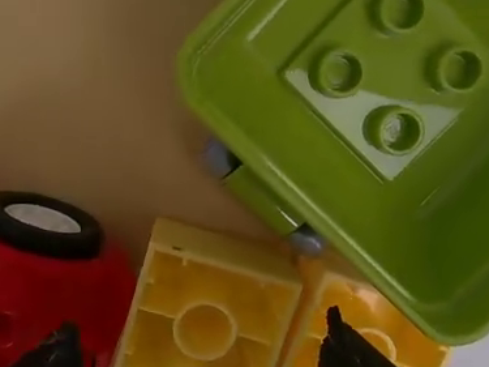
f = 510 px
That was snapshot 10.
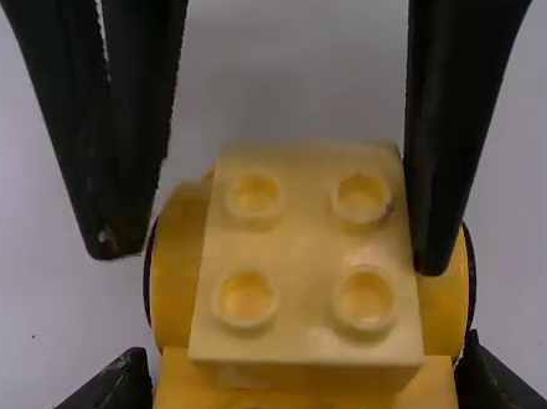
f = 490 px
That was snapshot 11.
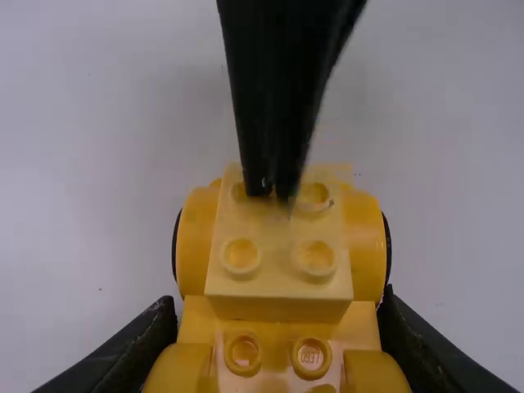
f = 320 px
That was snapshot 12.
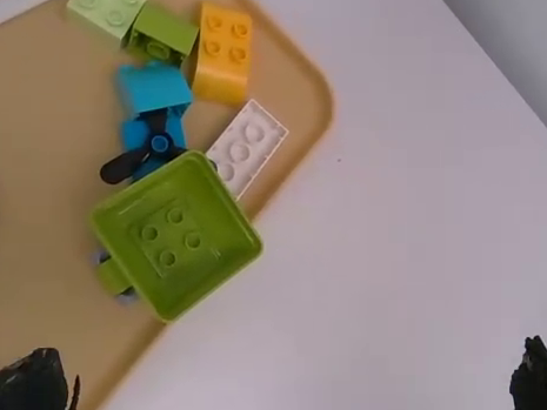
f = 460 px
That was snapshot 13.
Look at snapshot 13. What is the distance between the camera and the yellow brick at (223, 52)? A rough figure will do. 0.28 m
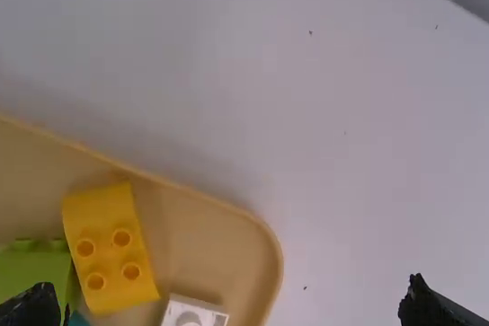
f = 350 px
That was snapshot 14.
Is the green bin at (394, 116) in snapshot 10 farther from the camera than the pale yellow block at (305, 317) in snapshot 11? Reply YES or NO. YES
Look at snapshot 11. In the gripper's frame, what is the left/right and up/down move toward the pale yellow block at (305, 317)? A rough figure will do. Right by 0.00 m, then up by 0.03 m
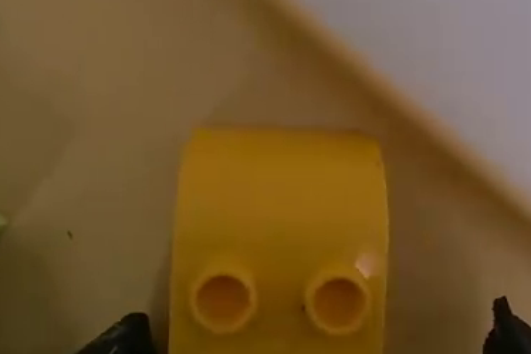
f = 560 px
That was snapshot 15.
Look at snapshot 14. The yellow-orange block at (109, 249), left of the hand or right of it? Left
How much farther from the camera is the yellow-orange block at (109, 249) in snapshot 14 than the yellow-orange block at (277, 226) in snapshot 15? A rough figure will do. 0.08 m
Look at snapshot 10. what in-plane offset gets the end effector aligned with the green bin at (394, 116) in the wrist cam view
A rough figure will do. Right by 0.04 m, then up by 0.04 m
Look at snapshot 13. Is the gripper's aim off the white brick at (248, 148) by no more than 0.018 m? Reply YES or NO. NO
